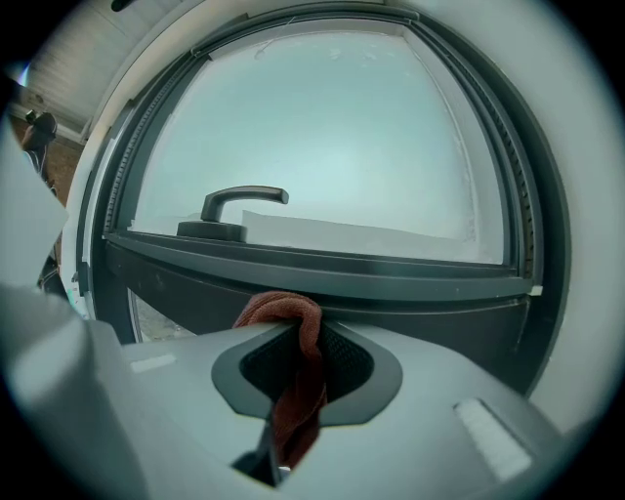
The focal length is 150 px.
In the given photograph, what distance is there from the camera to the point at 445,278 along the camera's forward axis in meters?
0.094

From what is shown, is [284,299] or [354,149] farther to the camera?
[354,149]

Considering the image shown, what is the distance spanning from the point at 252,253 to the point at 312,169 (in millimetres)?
136

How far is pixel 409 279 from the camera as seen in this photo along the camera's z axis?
9.5 centimetres

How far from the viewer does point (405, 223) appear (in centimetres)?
16.7

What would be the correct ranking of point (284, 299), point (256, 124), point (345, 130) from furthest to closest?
point (256, 124)
point (345, 130)
point (284, 299)

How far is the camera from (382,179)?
0.571 feet

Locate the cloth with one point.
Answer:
(309,383)

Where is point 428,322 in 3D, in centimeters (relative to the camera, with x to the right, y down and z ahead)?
(9.3, 6.2, 9.2)

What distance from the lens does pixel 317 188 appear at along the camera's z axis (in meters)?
0.185

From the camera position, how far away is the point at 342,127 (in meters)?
0.186

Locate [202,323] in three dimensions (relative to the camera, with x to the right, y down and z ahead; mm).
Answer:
(-114, 83, 124)

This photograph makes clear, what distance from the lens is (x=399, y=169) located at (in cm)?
17.1

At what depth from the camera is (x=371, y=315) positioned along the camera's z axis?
0.099 meters

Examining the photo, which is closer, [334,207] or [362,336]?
[362,336]

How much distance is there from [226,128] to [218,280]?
0.292 meters

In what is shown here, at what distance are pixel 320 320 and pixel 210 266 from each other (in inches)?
4.22

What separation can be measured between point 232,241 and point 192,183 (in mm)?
189
